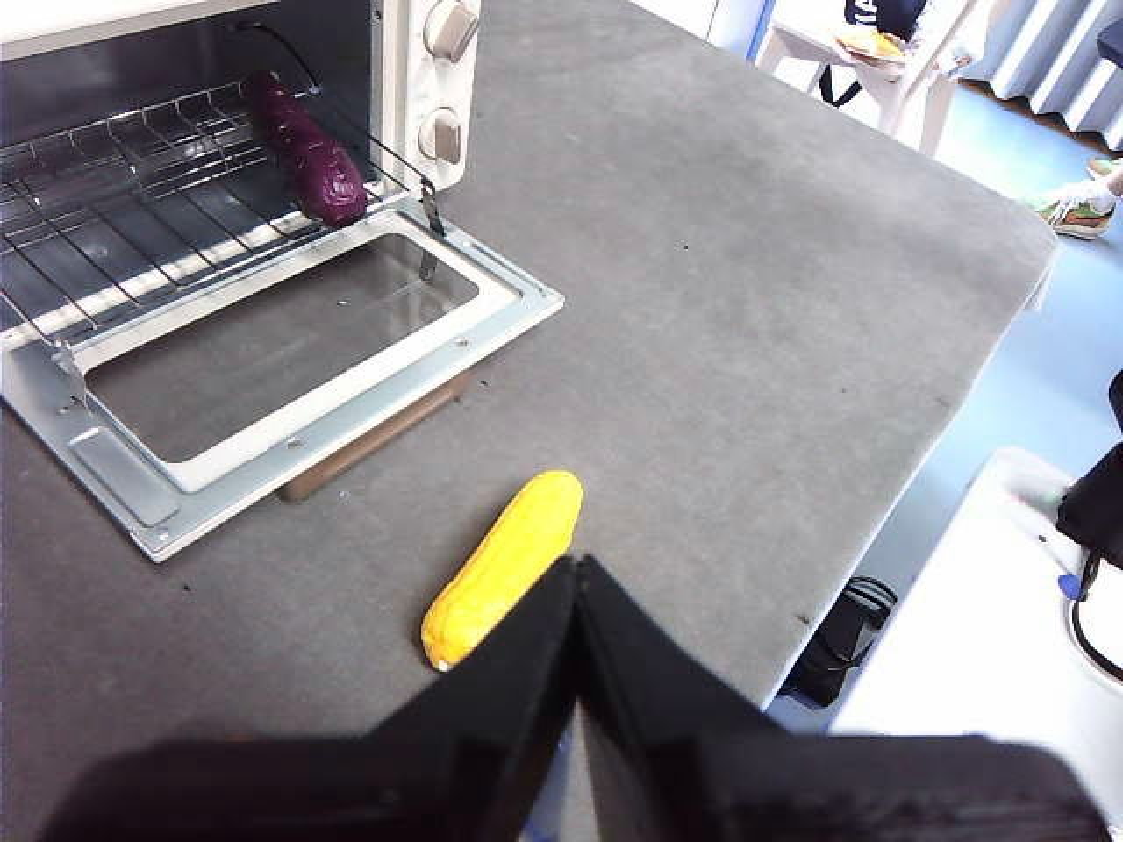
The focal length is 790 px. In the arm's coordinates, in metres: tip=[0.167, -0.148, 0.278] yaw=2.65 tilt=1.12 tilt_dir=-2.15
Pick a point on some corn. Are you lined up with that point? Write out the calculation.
Corn: at (523, 542)
Going straight down, the gripper lands: below the picture
Offset right in the picture ≈ 0.011 m
Offset up in the picture ≈ 0.173 m
Picture right, in the arm's axes = (cos(yaw), sin(yaw)) = (cos(2.65), sin(2.65)) = (-0.882, 0.472)
Picture up, in the arm's axes = (-sin(yaw), cos(yaw)) = (-0.472, -0.882)
Move = offset right * picture right + offset up * picture up = 0.011 * (-0.882, 0.472) + 0.173 * (-0.472, -0.882) = (-0.091, -0.147) m
Goal = tip + move = (0.167, -0.148) + (-0.091, -0.147) = (0.076, -0.295) m
Length of the move = sqrt((-0.091)^2 + (-0.147)^2) = 0.173 m
Lined up (within 0.02 m)? 0.173 >= 0.02, so no
